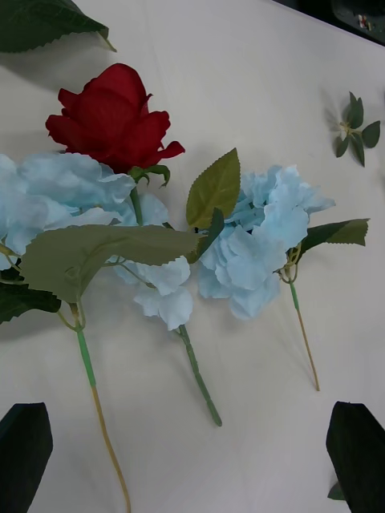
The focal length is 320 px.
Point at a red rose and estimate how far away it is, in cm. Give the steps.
Pixel: (112, 118)
Edge pixels: (89, 82), (129, 168)
Apparent span = √((129 − 89)² + (168 − 82)²) = 95 px
Physical span ≈ 6.0 cm
Distance = focal length × physical span / apparent span = 320 × 6.0 / 95 = 20.2 cm
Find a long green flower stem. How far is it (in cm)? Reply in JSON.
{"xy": [84, 353], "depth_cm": 21.6}
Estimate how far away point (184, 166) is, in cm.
31.4
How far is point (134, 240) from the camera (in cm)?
15.9
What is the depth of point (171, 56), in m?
0.319
